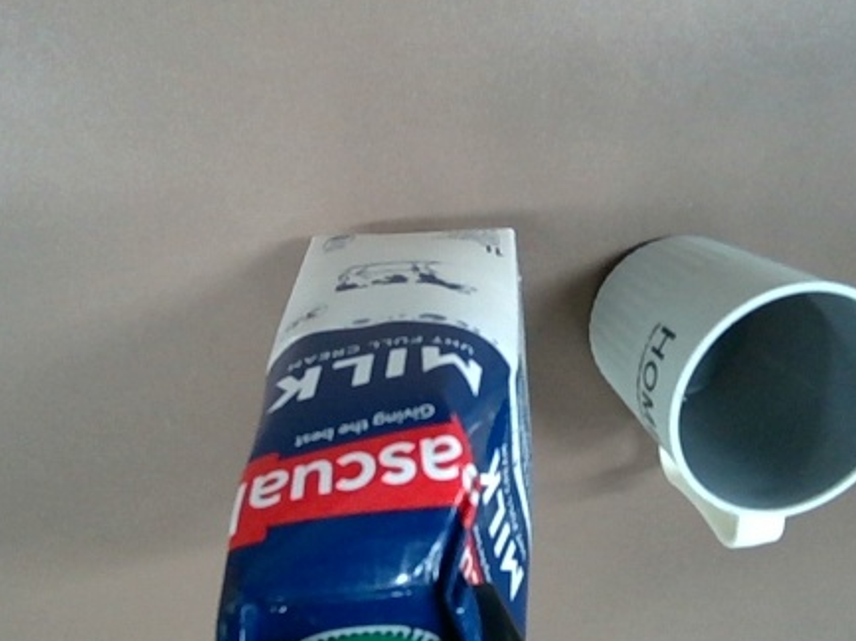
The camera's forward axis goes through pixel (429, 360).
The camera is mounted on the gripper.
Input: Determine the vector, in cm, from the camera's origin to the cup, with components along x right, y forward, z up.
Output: 13.9, 31.6, -0.5
